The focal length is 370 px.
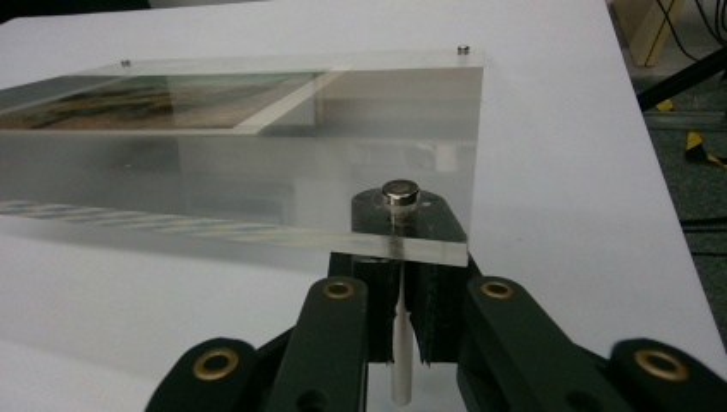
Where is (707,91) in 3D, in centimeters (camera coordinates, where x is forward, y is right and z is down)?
(115.4, 107.2, -35.4)

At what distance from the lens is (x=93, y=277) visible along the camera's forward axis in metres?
0.179

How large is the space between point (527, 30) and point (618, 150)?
0.147 meters

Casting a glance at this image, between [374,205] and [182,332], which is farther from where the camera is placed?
[182,332]

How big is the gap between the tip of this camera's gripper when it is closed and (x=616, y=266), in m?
0.095

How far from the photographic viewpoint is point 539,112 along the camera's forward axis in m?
0.213

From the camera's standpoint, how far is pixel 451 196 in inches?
6.85

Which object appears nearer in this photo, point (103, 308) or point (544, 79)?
point (103, 308)

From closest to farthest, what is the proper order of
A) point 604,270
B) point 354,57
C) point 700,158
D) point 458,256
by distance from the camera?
point 458,256 < point 604,270 < point 354,57 < point 700,158

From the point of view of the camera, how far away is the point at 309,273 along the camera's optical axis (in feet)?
0.529

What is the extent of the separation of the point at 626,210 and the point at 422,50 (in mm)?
188

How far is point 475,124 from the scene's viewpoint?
8.40 inches

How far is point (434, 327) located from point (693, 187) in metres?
1.203

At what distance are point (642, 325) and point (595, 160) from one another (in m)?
0.086

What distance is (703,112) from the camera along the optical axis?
3.540 ft

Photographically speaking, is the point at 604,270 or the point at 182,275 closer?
the point at 604,270

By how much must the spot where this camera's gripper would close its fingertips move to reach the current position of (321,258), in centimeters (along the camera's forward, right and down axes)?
(5.3, -2.7, 1.7)

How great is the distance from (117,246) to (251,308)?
0.301 ft

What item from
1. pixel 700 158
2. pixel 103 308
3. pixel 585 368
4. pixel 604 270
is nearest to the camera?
pixel 585 368

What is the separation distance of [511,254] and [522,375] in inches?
4.30

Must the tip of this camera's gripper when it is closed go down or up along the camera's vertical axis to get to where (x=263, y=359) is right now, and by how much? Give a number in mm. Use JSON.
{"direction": "down", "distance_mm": 18}

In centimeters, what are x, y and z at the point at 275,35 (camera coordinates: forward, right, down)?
(35.9, -8.5, -16.5)

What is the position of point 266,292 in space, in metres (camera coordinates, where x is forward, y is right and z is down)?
(0.158, -0.041, 0.037)

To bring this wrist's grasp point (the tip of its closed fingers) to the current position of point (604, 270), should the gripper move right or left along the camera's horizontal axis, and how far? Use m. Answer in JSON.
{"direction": "right", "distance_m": 0.084}

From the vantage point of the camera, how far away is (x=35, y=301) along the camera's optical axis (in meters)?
0.174

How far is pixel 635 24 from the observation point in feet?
4.104

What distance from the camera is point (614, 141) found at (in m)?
0.188
